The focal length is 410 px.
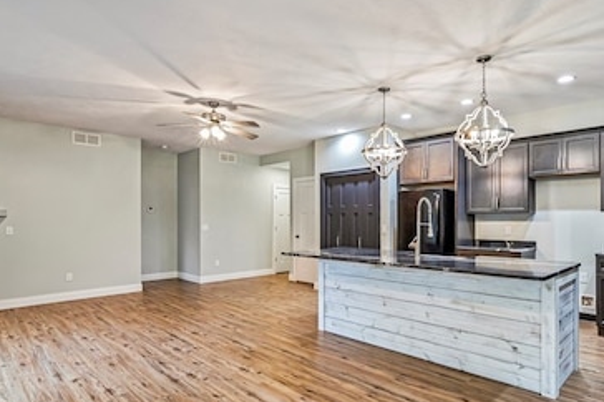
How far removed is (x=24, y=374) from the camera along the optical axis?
11.8ft

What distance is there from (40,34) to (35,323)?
3.66m

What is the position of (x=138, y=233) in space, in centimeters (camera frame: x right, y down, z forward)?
(-291, 62, 769)

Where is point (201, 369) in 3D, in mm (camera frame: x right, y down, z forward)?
(-850, 1475, 3552)

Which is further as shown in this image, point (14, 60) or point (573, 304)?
point (14, 60)

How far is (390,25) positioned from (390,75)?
1095mm

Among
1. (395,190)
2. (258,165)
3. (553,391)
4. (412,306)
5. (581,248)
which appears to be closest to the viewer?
(553,391)

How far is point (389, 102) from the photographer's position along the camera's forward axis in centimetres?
515

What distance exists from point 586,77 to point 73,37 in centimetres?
475

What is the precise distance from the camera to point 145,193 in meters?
8.78

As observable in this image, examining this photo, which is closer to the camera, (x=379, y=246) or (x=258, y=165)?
(x=379, y=246)

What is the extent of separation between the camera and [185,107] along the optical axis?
17.9 feet

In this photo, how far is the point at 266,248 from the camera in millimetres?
9388

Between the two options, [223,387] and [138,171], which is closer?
[223,387]

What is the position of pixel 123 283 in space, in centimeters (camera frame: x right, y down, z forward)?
(-310, 148, 745)

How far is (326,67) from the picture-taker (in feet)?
13.2

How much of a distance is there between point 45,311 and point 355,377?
4.92 m

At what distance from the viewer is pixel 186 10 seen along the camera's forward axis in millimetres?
3023

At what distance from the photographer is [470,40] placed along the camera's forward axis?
3274mm

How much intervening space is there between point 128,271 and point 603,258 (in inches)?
284

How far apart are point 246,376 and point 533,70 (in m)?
3.90

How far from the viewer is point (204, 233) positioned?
836 centimetres

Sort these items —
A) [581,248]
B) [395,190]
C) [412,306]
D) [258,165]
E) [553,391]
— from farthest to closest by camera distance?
[258,165] > [395,190] > [581,248] > [412,306] > [553,391]
